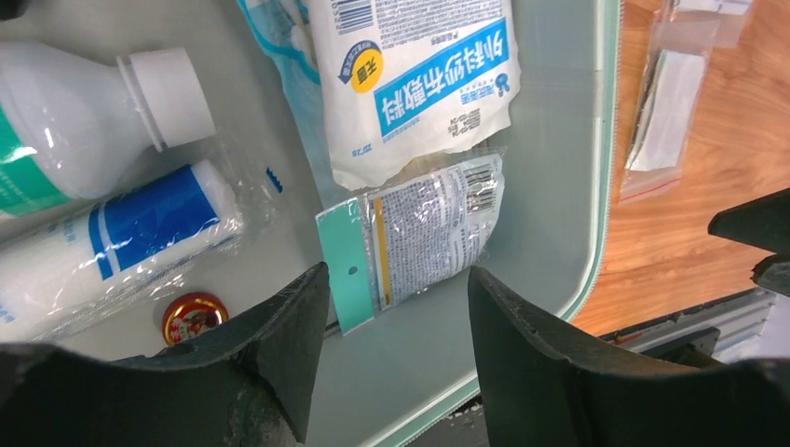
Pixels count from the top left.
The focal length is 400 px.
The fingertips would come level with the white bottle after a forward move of 1.3 cm.
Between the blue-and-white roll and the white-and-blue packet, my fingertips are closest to the white-and-blue packet.
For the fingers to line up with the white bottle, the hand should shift 8.4 cm to the left.
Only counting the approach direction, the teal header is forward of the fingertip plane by 2.3 cm.
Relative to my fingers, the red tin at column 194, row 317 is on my left.
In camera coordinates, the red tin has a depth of 16.9 cm.
